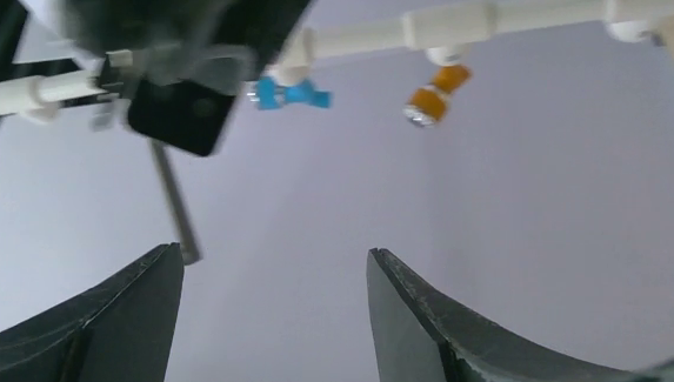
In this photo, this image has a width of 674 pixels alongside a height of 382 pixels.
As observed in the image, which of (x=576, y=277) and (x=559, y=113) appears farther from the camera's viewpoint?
(x=559, y=113)

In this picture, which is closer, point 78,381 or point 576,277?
point 78,381

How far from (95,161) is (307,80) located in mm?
524

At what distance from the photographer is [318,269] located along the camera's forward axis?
2.270 feet

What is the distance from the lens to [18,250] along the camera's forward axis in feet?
2.638

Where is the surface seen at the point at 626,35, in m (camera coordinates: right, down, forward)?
(0.232, -0.125, 0.418)

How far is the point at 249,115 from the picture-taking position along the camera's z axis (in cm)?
84.1

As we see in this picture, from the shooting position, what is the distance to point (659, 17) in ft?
1.279

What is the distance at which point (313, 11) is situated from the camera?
765 mm

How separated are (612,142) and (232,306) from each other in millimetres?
558

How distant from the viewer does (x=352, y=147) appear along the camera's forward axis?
0.772m

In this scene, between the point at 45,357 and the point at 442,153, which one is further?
the point at 442,153

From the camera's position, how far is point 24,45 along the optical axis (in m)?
1.052

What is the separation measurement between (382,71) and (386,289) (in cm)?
74.5

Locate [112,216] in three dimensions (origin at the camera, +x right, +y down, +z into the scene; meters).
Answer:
(-0.367, 0.042, 0.799)

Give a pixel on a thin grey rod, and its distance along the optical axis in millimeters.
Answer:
(173, 198), 532 millimeters

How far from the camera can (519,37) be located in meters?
0.807

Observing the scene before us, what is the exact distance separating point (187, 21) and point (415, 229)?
2.116ft
